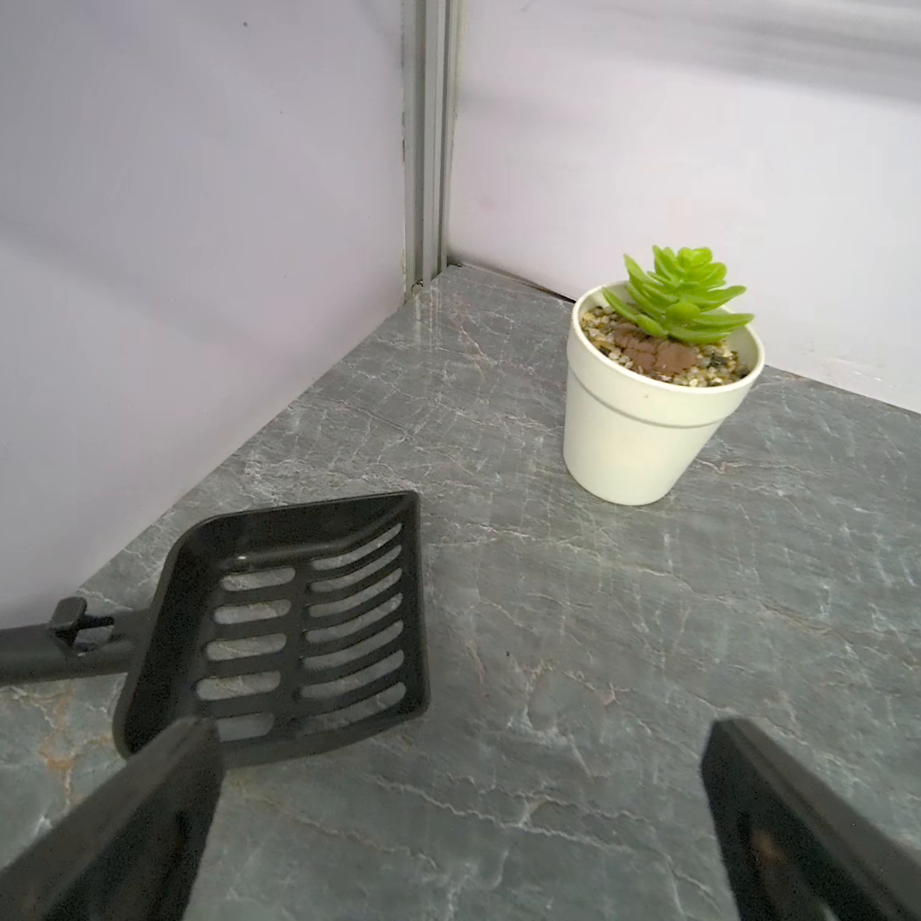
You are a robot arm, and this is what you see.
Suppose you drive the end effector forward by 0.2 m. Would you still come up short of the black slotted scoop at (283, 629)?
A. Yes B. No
B

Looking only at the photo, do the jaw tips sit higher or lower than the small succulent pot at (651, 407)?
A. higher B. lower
B

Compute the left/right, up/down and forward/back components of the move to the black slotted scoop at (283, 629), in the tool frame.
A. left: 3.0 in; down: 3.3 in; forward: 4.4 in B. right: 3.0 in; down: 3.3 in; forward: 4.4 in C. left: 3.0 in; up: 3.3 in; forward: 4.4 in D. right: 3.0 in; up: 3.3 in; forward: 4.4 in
A

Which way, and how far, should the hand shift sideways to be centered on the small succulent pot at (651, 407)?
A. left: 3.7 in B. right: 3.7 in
B

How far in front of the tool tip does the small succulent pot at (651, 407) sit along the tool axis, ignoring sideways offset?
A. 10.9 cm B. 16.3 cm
B

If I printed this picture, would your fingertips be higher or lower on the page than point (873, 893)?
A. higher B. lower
A

